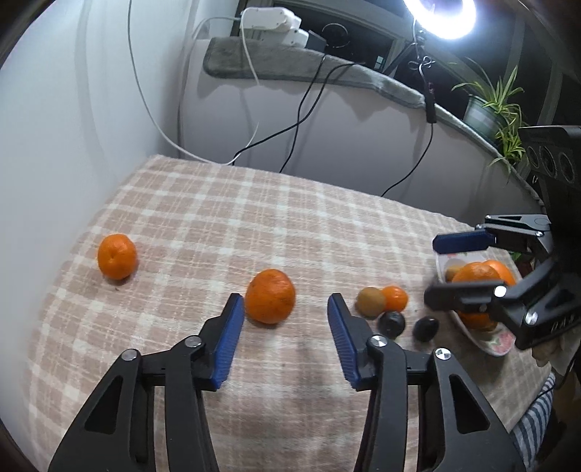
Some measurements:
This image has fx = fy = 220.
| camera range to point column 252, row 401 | 0.12 meters |
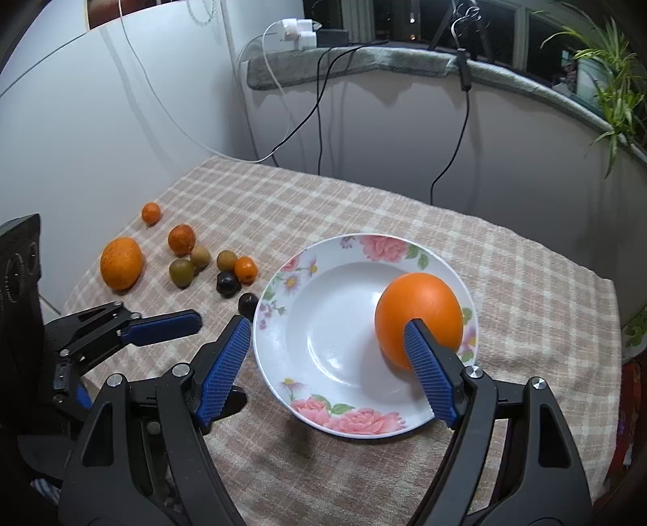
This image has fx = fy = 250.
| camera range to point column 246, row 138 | 0.59 meters |
